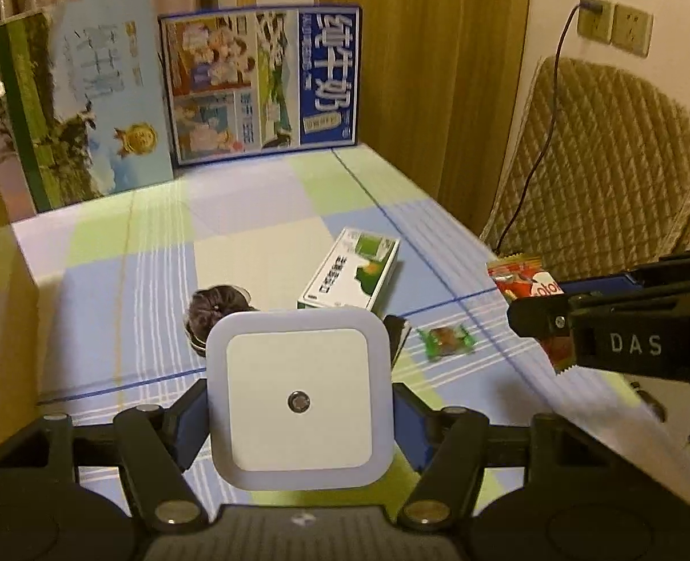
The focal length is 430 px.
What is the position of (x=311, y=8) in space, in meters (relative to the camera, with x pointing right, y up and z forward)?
(-0.037, 0.370, 0.495)

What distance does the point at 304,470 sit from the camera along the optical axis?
0.122m

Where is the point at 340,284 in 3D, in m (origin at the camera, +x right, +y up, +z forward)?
(-0.003, -0.003, 0.344)

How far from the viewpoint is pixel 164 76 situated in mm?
482

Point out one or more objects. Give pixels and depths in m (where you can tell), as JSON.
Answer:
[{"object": "green-white box", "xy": [350, 269], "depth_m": 0.362}, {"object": "dark hair scrunchie", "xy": [216, 306]}, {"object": "quilted chair", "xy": [610, 170], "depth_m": 0.653}, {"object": "white square night light", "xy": [302, 400], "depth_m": 0.127}, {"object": "small green-wrapped candy", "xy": [447, 341], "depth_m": 0.346}, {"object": "checked tablecloth", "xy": [244, 244], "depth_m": 0.436}]

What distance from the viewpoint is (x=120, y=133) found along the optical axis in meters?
0.465

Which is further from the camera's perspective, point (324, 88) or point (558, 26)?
point (558, 26)

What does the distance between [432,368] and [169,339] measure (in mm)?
212

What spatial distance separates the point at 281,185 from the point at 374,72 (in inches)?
12.69

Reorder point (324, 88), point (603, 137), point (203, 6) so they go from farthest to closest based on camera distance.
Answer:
point (203, 6) > point (603, 137) > point (324, 88)

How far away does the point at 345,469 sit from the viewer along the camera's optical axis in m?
0.123

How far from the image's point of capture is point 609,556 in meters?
0.043

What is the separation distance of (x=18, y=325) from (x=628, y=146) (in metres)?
0.878

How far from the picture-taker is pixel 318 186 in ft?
1.776

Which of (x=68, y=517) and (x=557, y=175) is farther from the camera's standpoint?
(x=557, y=175)

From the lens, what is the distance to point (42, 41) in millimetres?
340

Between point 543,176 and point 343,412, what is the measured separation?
0.825m

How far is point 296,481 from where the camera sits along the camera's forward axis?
12.1 cm
